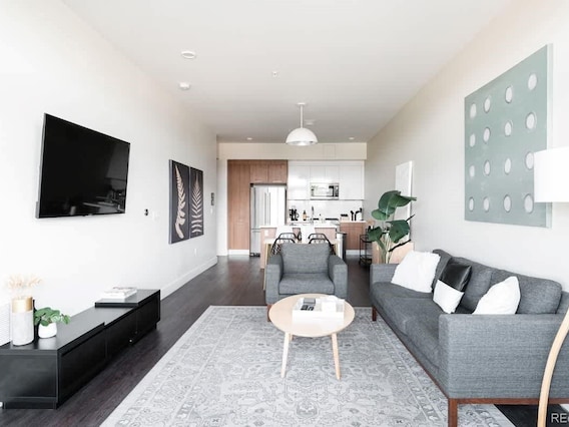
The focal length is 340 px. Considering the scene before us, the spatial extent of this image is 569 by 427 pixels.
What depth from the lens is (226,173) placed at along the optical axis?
922 cm

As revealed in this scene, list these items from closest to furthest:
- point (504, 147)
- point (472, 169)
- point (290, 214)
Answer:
point (504, 147)
point (472, 169)
point (290, 214)

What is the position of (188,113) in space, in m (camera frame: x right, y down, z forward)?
(-1.65, -1.73, 5.92)

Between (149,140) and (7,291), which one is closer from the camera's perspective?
(7,291)

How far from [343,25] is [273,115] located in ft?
10.4

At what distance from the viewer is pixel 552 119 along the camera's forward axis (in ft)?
7.41

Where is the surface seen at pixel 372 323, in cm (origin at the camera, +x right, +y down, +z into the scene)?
(100, 124, 379)

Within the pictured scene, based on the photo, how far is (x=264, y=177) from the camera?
9.19 metres

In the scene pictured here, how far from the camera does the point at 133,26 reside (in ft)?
10.6

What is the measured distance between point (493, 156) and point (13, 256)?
3856mm

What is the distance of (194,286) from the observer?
5.63 meters

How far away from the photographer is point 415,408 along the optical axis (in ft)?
7.17

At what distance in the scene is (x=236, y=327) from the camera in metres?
3.71

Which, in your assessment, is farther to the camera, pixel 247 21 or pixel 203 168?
pixel 203 168

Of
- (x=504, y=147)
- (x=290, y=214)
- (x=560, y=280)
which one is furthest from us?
(x=290, y=214)

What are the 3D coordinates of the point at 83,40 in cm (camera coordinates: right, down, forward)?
(-185, -159, 319)

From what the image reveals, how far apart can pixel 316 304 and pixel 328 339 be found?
23.3 inches

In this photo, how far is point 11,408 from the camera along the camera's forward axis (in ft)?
7.47

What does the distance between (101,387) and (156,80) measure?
3693mm

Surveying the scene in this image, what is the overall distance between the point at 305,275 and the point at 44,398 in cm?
271

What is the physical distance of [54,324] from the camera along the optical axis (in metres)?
2.46

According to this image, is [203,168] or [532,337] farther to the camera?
[203,168]

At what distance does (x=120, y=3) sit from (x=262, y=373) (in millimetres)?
3247
